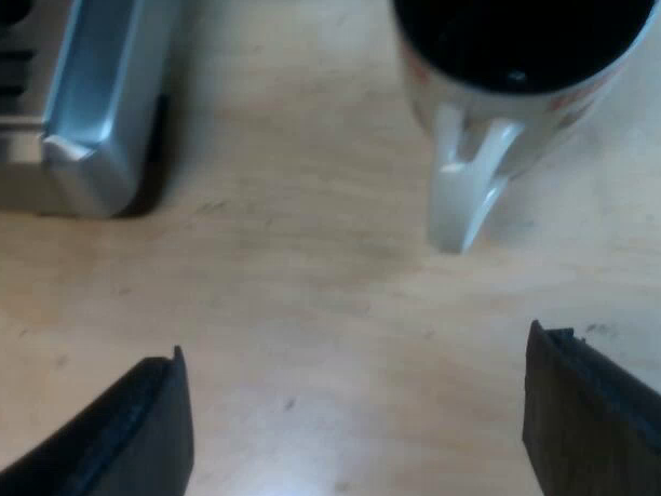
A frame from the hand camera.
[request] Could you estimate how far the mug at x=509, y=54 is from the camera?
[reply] 30.6 cm
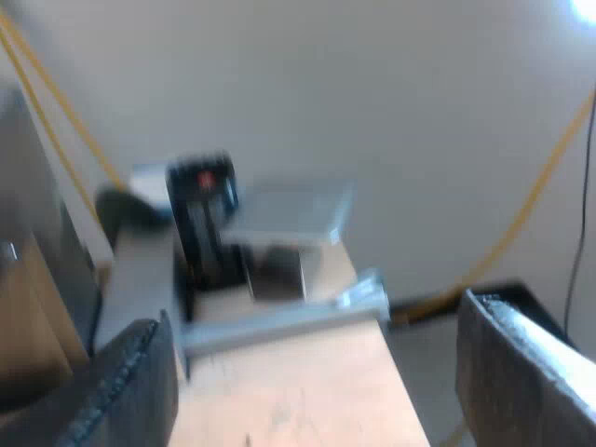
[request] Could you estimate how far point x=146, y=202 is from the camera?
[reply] 81.5 cm
